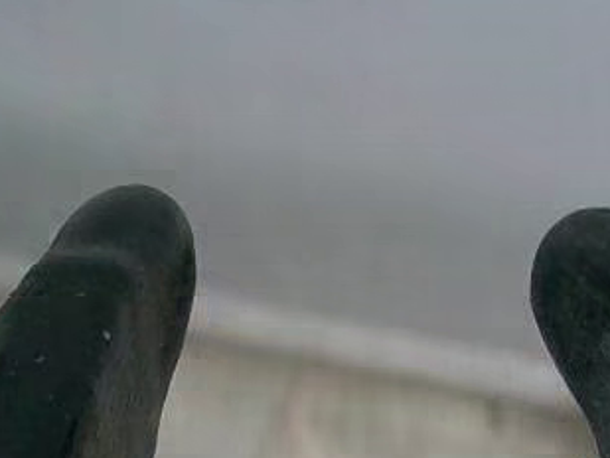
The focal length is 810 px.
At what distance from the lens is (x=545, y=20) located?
32.7 centimetres

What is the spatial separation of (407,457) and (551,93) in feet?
1.468

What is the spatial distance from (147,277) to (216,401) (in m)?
0.692

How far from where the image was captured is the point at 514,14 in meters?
0.326

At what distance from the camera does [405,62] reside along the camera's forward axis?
14.41 inches

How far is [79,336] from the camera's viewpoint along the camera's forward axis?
0.068 m

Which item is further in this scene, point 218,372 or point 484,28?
point 218,372

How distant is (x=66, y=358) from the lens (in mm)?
66

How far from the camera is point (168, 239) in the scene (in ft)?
0.305

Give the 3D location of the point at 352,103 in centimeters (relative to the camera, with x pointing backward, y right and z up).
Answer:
(-40.1, 2.3, 6.3)

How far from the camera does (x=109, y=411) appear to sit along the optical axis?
6.8 cm

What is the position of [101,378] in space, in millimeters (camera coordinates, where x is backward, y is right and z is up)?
(-66, -16, -12)

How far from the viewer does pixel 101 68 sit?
0.420m

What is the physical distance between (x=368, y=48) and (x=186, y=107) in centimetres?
11.9

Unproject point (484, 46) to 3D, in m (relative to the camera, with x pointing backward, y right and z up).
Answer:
(-0.346, 0.078, 0.080)

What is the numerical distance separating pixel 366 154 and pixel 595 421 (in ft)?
1.156

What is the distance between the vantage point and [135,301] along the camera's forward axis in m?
0.076

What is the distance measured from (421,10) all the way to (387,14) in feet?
0.049

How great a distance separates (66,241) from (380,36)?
0.951 ft
